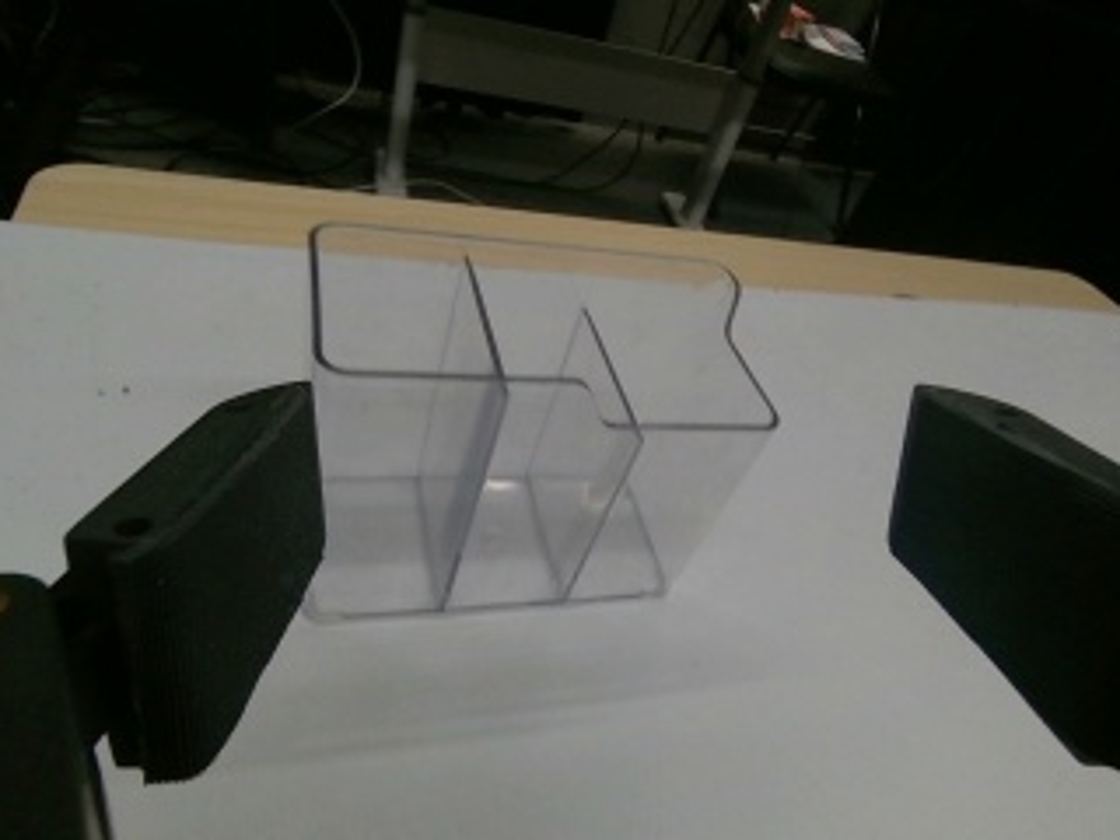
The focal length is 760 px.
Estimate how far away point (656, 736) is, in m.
0.232
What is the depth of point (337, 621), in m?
0.232
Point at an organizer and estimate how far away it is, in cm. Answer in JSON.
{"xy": [547, 414], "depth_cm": 19.0}
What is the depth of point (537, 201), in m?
1.863
